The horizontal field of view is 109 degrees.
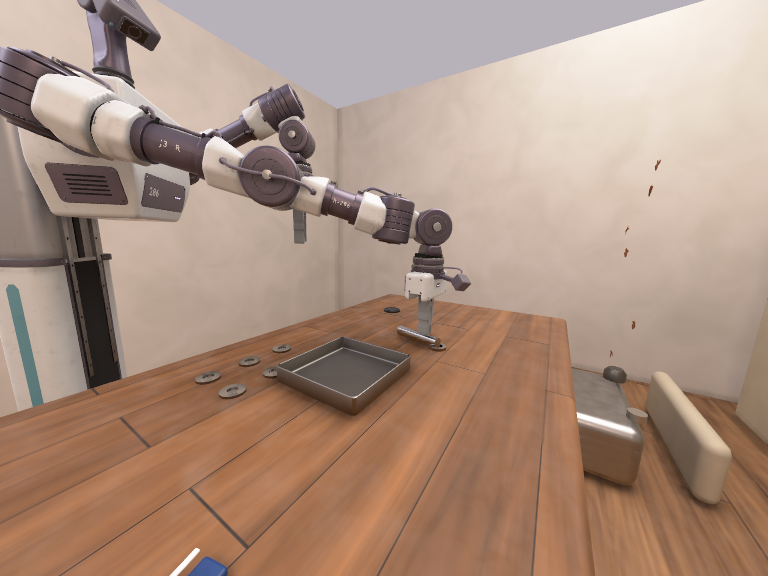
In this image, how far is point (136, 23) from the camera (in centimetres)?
56.2

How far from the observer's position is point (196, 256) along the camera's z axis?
1987 millimetres

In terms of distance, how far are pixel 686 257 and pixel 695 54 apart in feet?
3.913

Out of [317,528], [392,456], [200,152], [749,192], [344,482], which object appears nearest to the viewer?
[317,528]

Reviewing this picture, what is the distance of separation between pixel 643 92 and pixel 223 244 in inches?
121.02

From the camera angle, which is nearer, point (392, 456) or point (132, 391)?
point (392, 456)

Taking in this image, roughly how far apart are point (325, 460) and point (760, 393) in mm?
2365

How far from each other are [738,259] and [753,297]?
240mm

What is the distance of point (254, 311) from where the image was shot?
243.0 cm

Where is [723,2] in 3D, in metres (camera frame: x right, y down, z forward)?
(1.901, -1.599, 1.533)

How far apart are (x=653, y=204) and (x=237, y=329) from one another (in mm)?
3182

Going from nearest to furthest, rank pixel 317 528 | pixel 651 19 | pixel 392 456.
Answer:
pixel 317 528
pixel 392 456
pixel 651 19

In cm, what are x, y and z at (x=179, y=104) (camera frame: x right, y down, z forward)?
(-134.4, -120.6, 179.9)

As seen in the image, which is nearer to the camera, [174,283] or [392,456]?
[392,456]

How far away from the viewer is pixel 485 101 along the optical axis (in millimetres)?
2227

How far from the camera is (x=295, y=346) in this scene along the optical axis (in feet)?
1.880

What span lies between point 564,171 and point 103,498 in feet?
8.520

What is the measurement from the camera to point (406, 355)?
48.0cm

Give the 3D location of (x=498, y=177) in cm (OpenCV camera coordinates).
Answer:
(94.4, -91.1, 225.6)

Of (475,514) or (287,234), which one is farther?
(287,234)

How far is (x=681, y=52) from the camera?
1.640 meters

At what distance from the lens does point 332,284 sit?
325.6 centimetres

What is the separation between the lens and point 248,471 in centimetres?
26.8
